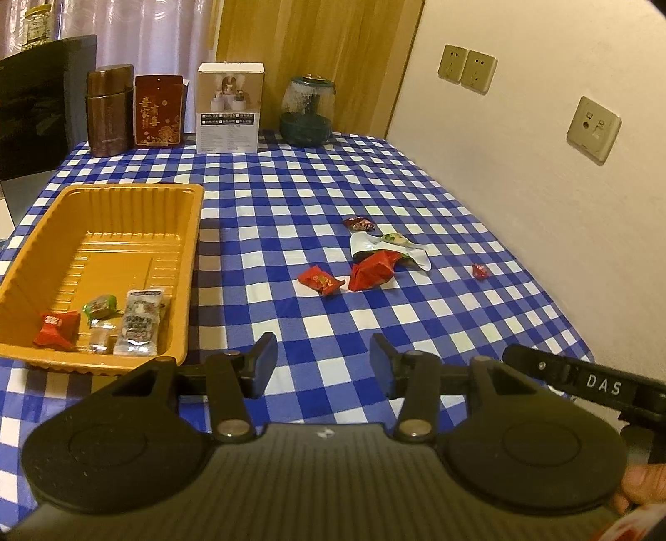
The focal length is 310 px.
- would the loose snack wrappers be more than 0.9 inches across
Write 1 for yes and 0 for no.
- 1
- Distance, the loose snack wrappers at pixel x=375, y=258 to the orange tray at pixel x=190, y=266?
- It comes to 8 inches.
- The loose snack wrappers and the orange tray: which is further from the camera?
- That would be the loose snack wrappers.
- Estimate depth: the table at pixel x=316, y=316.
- The depth is 13 inches.
